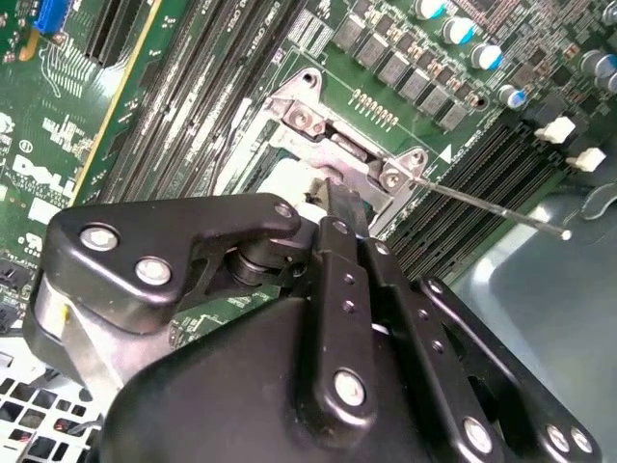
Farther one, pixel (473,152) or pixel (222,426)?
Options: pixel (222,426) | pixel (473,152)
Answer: pixel (473,152)
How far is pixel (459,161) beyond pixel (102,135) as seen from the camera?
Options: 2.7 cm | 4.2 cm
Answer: 4.2 cm
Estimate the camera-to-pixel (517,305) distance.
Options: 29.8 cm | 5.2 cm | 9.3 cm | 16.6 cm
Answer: 16.6 cm
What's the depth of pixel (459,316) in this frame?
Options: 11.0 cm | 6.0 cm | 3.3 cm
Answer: 11.0 cm
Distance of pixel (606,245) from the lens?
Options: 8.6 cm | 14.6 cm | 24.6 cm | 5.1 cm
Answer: 14.6 cm
